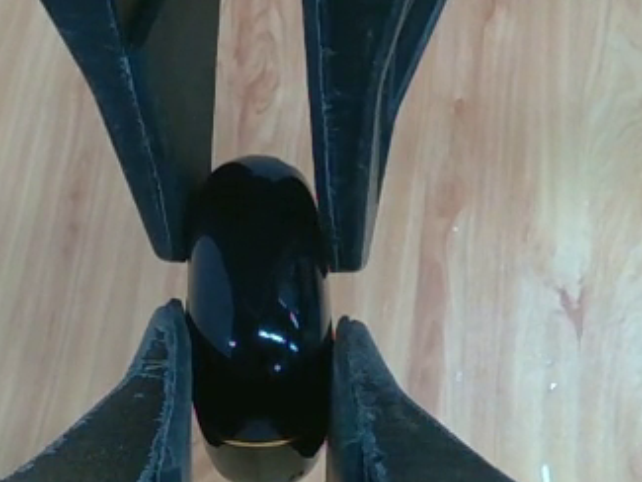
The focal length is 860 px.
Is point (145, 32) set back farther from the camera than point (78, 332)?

no

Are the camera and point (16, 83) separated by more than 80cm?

no

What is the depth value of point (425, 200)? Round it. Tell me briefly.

Along the camera's viewing axis, point (425, 200) is 41cm out.

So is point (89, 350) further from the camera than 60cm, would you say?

no

